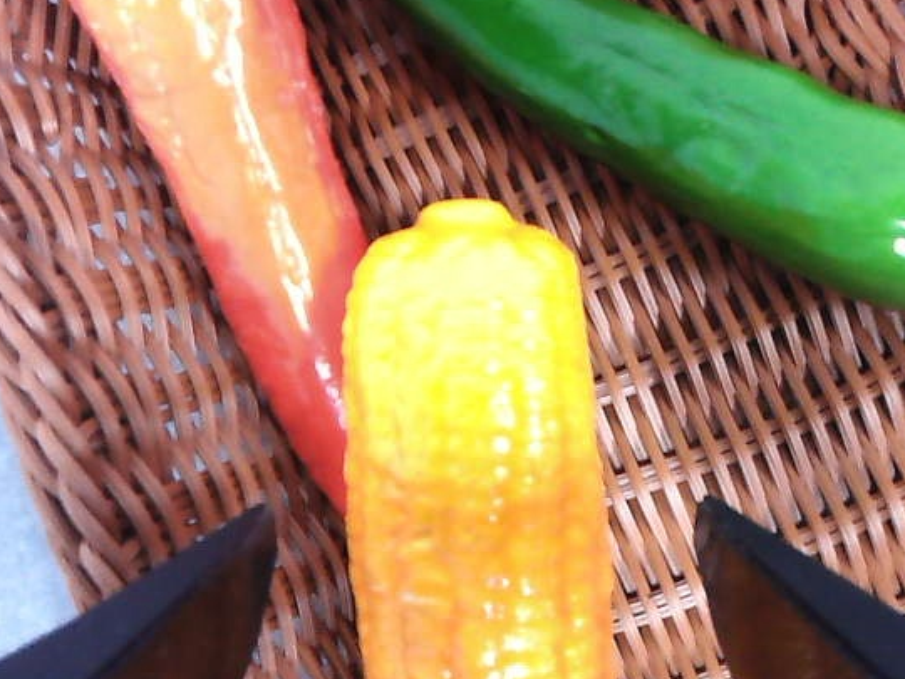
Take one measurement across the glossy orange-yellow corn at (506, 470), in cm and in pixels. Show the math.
Actual span ~ 4.5 cm
Edges: (345, 477), (602, 466)
Apparent span = sqrt((602 - 345)**2 + (477 - 466)**2) = 257 px
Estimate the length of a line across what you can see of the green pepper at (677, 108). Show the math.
Actual span ~ 2.8 cm
Edges: (647, 179), (708, 38)
Apparent span = sqrt((708 - 647)**2 + (179 - 38)**2) = 154 px
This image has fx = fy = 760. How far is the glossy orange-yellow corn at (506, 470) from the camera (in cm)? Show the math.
Distance from the camera = focal length * actual span / apparent span = 760 * 4.5 / 257 = 13.3 cm
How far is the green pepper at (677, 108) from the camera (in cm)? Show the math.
Distance from the camera = focal length * actual span / apparent span = 760 * 2.8 / 154 = 13.8 cm
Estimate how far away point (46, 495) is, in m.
0.128
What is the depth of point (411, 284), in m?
0.126
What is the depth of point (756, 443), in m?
0.168
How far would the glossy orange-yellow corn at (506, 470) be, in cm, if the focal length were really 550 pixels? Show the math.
Distance from the camera = focal length * actual span / apparent span = 550 * 4.5 / 257 = 9.6 cm
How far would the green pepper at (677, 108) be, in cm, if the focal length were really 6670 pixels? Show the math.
Distance from the camera = focal length * actual span / apparent span = 6670 * 2.8 / 154 = 121.3 cm
